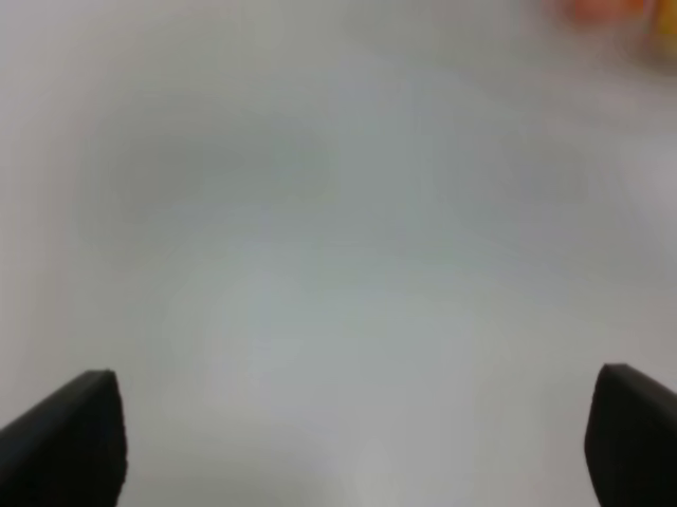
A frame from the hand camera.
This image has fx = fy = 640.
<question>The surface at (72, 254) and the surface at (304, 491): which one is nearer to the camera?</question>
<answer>the surface at (304, 491)</answer>
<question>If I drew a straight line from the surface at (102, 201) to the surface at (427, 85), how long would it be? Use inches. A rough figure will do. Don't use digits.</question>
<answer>eight inches</answer>
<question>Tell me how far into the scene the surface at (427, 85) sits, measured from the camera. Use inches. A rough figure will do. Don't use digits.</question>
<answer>sixteen inches</answer>
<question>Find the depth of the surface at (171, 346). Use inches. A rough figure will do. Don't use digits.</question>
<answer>thirteen inches</answer>
